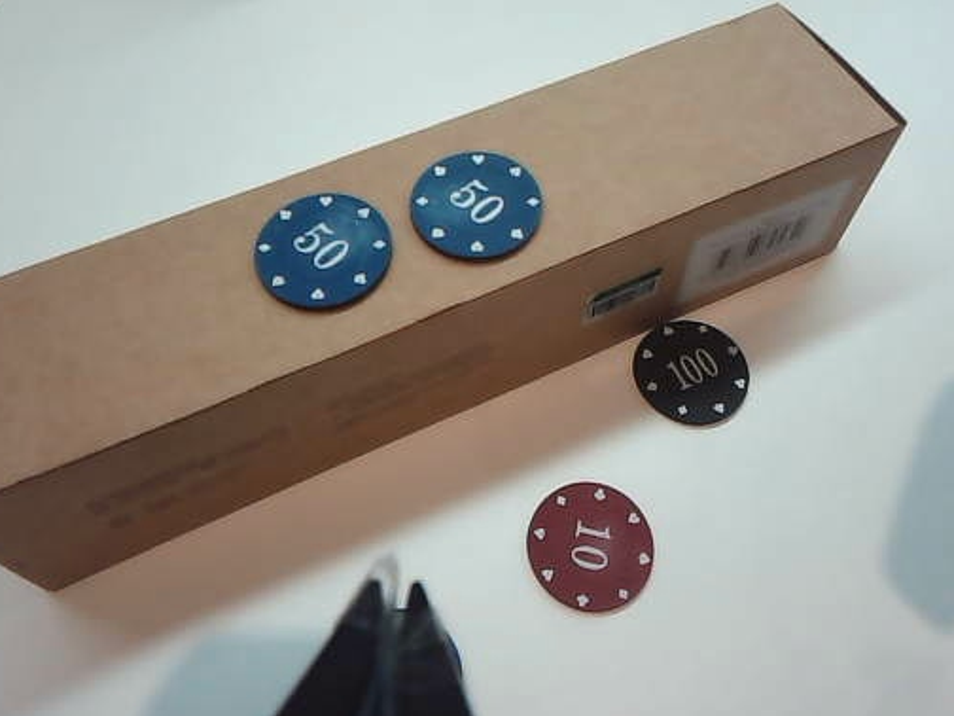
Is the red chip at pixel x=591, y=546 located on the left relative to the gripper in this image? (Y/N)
N
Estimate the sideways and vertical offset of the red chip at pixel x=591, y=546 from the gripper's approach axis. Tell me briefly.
Move 4 cm to the right and 12 cm down.
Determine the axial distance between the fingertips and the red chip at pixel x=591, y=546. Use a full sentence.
The forward distance from the fingertips along the approach axis to the red chip at pixel x=591, y=546 is 13 cm.
